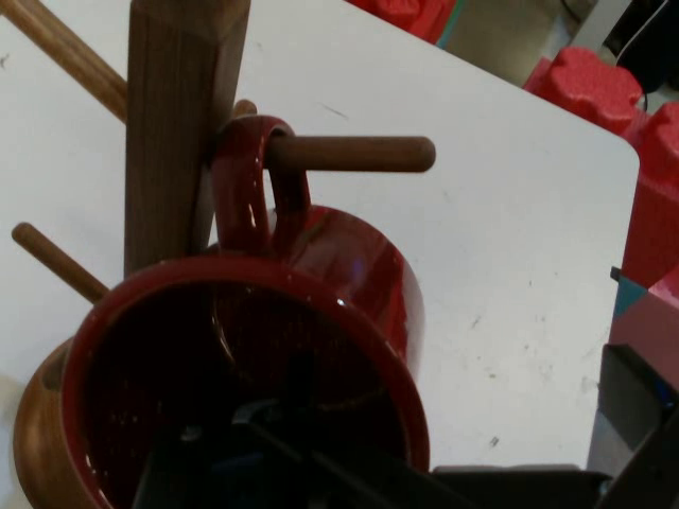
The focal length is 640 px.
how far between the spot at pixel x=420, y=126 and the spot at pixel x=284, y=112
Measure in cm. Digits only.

13

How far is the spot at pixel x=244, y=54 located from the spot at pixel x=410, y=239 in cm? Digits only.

25

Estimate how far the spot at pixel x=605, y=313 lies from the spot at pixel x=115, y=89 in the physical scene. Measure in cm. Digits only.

48

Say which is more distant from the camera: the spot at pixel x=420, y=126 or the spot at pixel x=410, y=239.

spot at pixel x=420, y=126

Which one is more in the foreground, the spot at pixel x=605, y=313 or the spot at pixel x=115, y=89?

spot at pixel x=115, y=89

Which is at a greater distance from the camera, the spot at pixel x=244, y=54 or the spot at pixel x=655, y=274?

spot at pixel x=655, y=274

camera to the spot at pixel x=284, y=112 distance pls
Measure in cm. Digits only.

59

